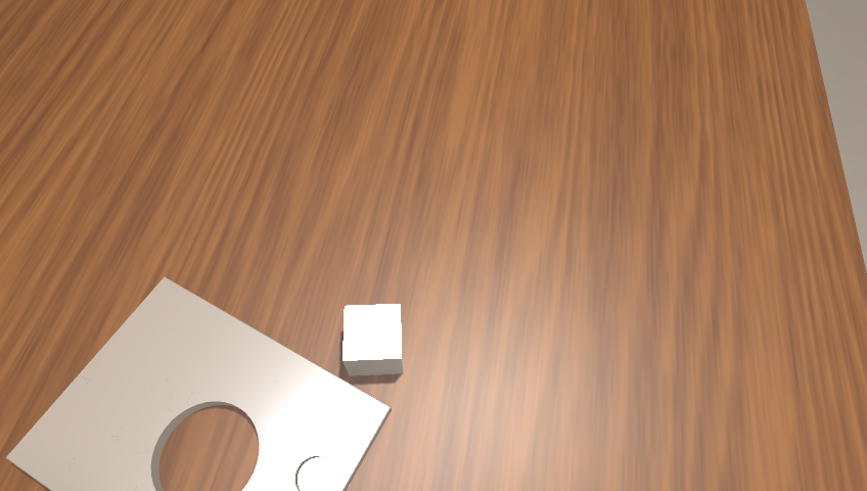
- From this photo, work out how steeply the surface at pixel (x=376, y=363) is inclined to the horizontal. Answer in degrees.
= 89
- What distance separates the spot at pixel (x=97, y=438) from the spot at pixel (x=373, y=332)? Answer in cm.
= 14.3
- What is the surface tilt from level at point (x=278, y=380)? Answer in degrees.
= 0
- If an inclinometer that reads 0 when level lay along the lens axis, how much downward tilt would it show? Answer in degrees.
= 62
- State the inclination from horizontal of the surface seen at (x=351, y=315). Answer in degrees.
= 0
